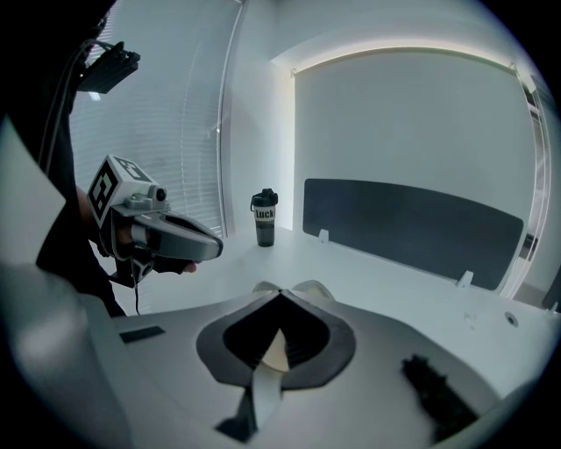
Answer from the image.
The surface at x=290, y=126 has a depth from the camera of 68 cm.
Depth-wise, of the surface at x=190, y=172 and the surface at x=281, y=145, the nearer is the surface at x=190, y=172.
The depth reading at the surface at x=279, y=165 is 70 cm.
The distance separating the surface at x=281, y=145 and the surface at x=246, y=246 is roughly 58 cm.
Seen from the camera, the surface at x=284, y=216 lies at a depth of 81 cm.
